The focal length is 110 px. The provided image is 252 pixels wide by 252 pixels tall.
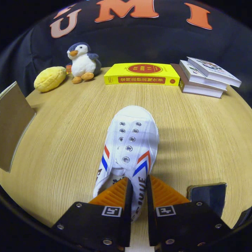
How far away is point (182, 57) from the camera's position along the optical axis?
445mm

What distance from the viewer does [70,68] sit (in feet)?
1.36

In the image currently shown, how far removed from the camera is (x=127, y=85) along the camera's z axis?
14.20 inches

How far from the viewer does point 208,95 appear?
11.53 inches

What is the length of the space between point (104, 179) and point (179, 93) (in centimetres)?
32.1

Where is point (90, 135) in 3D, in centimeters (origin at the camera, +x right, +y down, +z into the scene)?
(-7.6, 2.2, 23.5)

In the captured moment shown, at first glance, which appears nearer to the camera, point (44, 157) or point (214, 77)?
point (44, 157)

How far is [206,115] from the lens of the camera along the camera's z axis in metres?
0.24

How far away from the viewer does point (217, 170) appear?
149 millimetres

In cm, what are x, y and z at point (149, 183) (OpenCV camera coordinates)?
(2.7, 7.8, 12.0)

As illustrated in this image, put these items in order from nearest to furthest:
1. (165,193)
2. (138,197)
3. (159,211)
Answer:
(159,211) < (165,193) < (138,197)

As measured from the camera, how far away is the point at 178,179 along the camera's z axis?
0.15 m

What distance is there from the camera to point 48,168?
18.7cm

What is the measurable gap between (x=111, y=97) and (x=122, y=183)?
0.882 ft

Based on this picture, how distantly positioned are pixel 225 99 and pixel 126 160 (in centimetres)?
39.8

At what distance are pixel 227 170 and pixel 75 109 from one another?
0.41m

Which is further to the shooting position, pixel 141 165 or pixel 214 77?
pixel 214 77

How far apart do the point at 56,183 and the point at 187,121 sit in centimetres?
31.6

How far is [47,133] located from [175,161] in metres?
0.31

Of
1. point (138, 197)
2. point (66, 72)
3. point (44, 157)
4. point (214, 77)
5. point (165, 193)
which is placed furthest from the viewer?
point (66, 72)

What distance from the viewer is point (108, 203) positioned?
0.08 metres

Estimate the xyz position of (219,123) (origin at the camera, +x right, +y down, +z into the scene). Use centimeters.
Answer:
(23.3, -1.1, 21.9)

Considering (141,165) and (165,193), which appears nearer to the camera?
(165,193)
